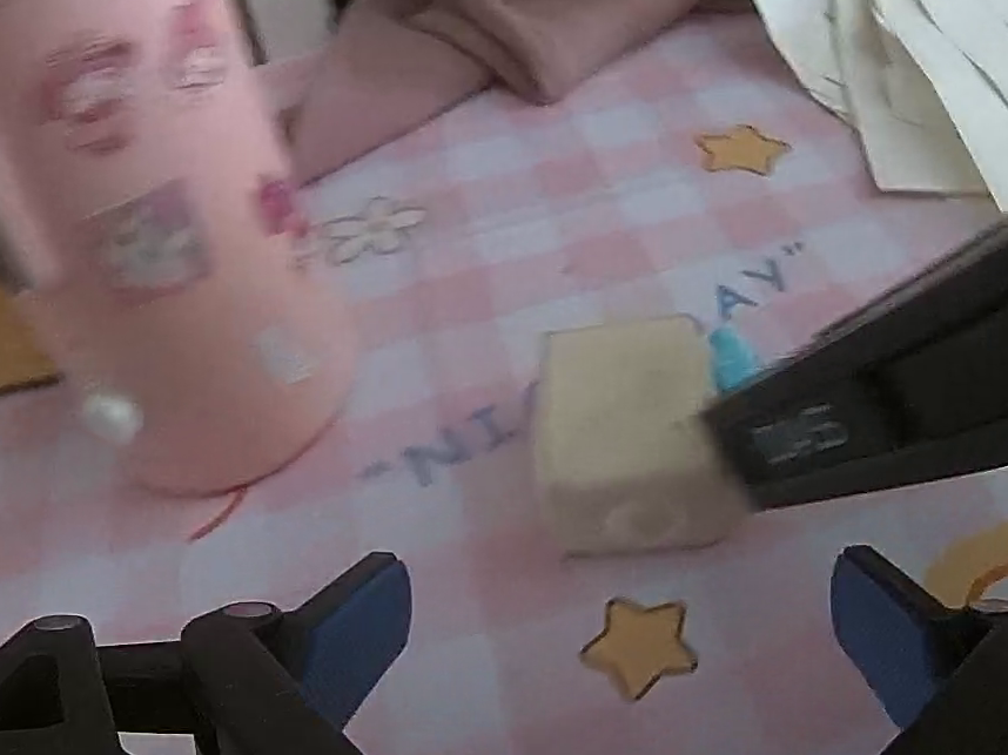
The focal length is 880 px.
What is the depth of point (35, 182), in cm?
15.1
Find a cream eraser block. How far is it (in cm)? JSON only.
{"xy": [623, 436], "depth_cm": 20.1}
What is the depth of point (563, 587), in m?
0.205
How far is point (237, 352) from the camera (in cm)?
20.6
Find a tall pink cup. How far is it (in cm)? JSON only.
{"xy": [153, 177], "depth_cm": 16.7}
